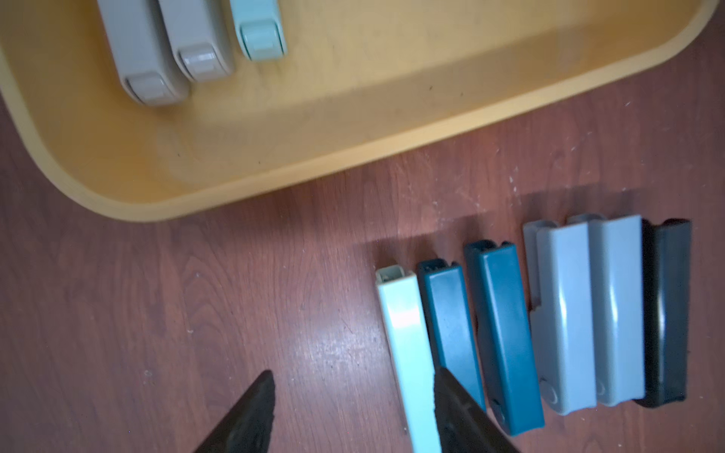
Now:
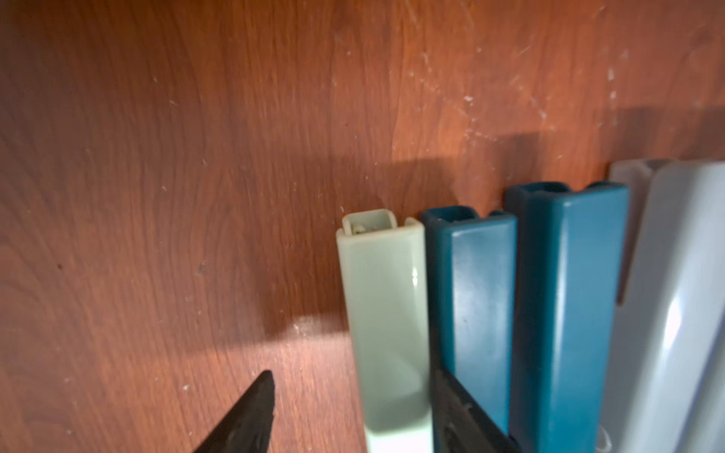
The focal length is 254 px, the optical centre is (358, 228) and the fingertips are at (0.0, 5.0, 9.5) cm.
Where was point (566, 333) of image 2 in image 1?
[502, 330]
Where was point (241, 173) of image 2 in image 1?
[321, 254]
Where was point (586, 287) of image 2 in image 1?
[507, 300]
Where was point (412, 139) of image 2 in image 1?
[408, 227]
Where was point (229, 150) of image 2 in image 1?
[315, 244]
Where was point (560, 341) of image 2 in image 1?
[500, 334]
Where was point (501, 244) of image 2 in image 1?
[456, 280]
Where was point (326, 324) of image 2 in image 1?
[370, 334]
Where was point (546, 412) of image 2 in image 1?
[505, 382]
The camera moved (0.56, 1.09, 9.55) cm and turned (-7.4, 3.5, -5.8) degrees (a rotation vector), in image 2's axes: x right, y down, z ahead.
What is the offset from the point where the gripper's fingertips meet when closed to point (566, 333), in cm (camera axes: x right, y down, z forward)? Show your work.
Match in image 1: (502, 330)
Lens distortion: small
Corrected for the turn = (502, 330) rotated by (7.4, -3.5, 5.8) degrees = (468, 303)
Shift in x = 468 − 566 = -98 px
Pixels from centre = 468 − 358 = 110 px
Depth = (focal length × move right − pixels from centre × move ahead) / shift = (254 × 0.56 − 110 × 9.55) / (-98) = (142.24 − 1050.5) / (-98) = -908.26 / (-98) = 9.3 cm
Right of the camera ≈ 7.6 cm
Down from the camera ≈ 3.6 cm
Offset = (right, down, depth) − fingertips = (7.6, 3.6, 9.3) − (0.0, 5.0, 9.5) = (7.6, -1.4, -0.2) cm
Would the fingertips close on that exact spot? no
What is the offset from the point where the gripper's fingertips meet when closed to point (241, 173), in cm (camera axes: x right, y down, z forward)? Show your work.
Match in image 1: (321, 254)
Lens distortion: small
Corrected for the turn = (321, 254) rotated by (7.4, -3.5, 5.8) degrees = (304, 217)
Shift in x = 304 − 241 = 63 px
Pixels from centre = 304 − 358 = -54 px
Depth = (focal length × move right − pixels from centre × move ahead) / shift = (254 × 0.56 − (-54) × 9.55) / 63 = (142.24 − (-515.7)) / 63 = 657.94 / 63 = 10.4 cm
Right of the camera ≈ -4.8 cm
Down from the camera ≈ -2.1 cm
Offset = (right, down, depth) − fingertips = (-4.8, -2.1, 10.4) − (0.0, 5.0, 9.5) = (-4.8, -7.1, 0.9) cm
Would the fingertips close on that exact spot? no
